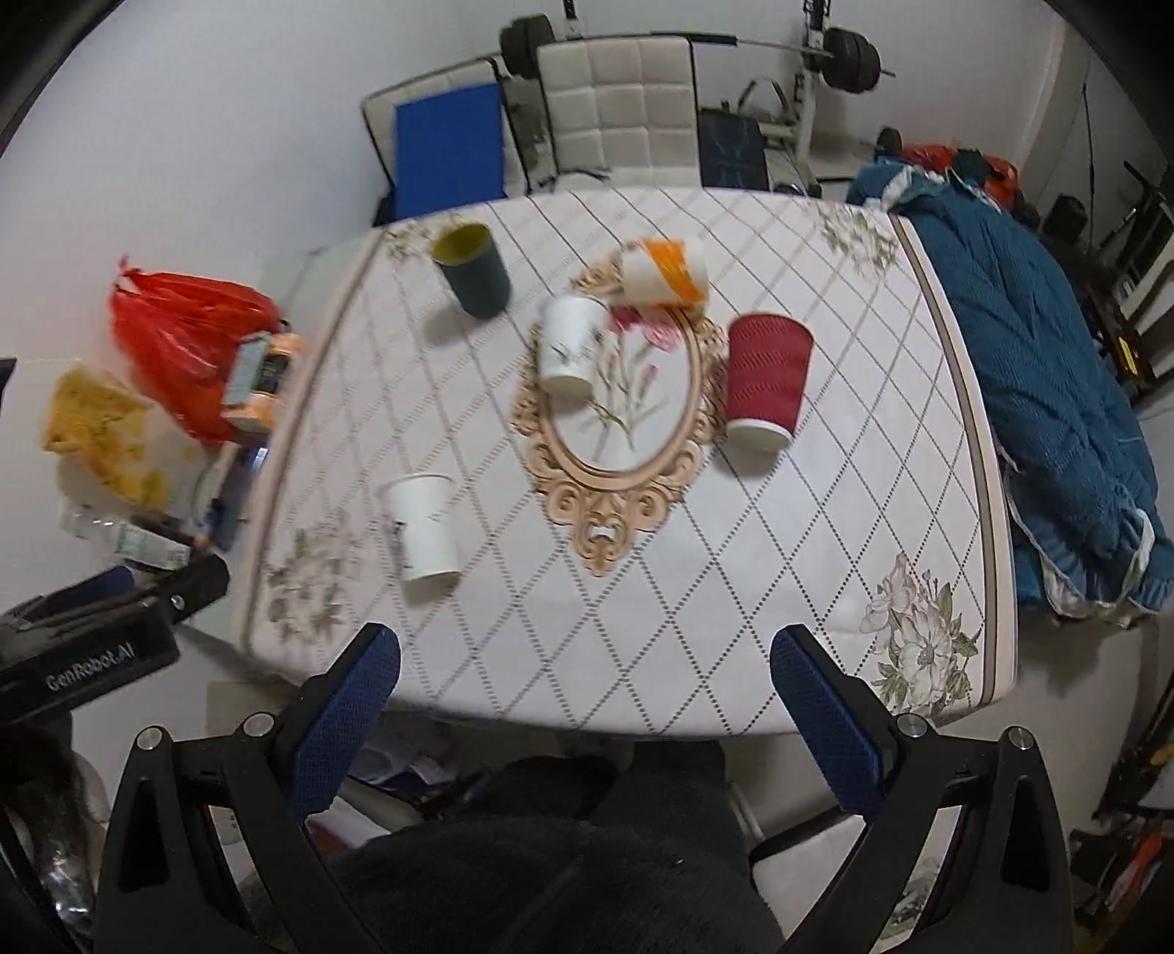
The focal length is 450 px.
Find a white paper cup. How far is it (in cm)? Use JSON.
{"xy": [577, 319], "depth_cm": 41.2}
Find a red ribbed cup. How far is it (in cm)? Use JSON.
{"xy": [768, 346], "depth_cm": 36.0}
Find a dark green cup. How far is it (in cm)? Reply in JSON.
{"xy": [467, 253], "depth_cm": 44.9}
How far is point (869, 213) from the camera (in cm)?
49.6
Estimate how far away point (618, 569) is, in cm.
39.6
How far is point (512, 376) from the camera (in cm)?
47.7
